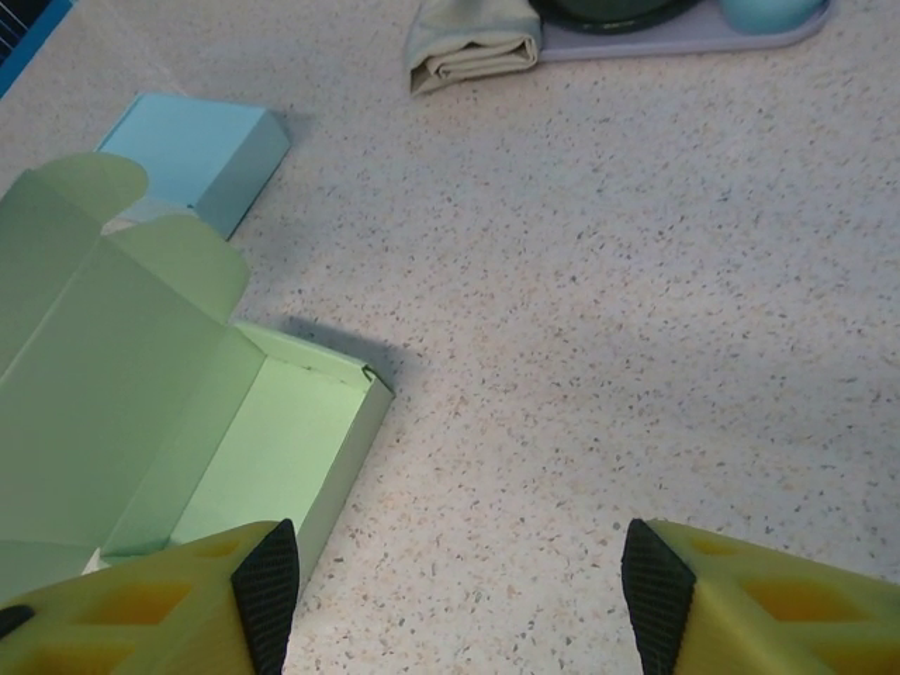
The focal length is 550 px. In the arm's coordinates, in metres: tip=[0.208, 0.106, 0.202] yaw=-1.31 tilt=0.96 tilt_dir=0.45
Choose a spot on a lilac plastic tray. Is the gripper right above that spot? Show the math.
Lilac plastic tray: pixel (701, 28)
Where the gripper would land: (568, 595)
Offset right in the picture: about 0.133 m
Offset up in the picture: about 0.361 m
Picture right, in the arm's axes = (cos(yaw), sin(yaw)) = (cos(-1.31), sin(-1.31)) = (0.258, -0.966)
Picture up, in the arm's axes = (-sin(yaw), cos(yaw)) = (0.966, 0.258)
Move = offset right * picture right + offset up * picture up = 0.133 * (0.258, -0.966) + 0.361 * (0.966, 0.258) = (0.383, -0.035) m
Goal = tip + move = (0.208, 0.106) + (0.383, -0.035) = (0.591, 0.071) m
Distance to move = sqrt(0.383^2 + (-0.035)^2) = 0.385 m
Lined up (within 0.02 m)? 0.385 >= 0.02, so no
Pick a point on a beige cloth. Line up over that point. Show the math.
Beige cloth: pixel (460, 38)
Where the gripper would land: (568, 595)
Offset right in the picture: about -0.033 m
Offset up in the picture: about 0.360 m
Picture right, in the arm's axes = (cos(yaw), sin(yaw)) = (cos(-1.31), sin(-1.31)) = (0.258, -0.966)
Picture up, in the arm's axes = (-sin(yaw), cos(yaw)) = (0.966, 0.258)
Move = offset right * picture right + offset up * picture up = -0.033 * (0.258, -0.966) + 0.360 * (0.966, 0.258) = (0.339, 0.125) m
Goal = tip + move = (0.208, 0.106) + (0.339, 0.125) = (0.547, 0.231) m
Distance to move = sqrt(0.339^2 + 0.125^2) = 0.361 m
Already lined up (within 0.02 m)? 0.361 >= 0.02, so no
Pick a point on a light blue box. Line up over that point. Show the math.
Light blue box: pixel (207, 153)
Where the gripper would land: (568, 595)
Offset right in the picture: about -0.236 m
Offset up in the picture: about 0.310 m
Picture right, in the arm's axes = (cos(yaw), sin(yaw)) = (cos(-1.31), sin(-1.31)) = (0.258, -0.966)
Picture up, in the arm's axes = (-sin(yaw), cos(yaw)) = (0.966, 0.258)
Move = offset right * picture right + offset up * picture up = -0.236 * (0.258, -0.966) + 0.310 * (0.966, 0.258) = (0.239, 0.308) m
Goal = tip + move = (0.208, 0.106) + (0.239, 0.308) = (0.447, 0.414) m
Distance to move = sqrt(0.239^2 + 0.308^2) = 0.390 m
Already lined up (within 0.02 m)? 0.390 >= 0.02, so no
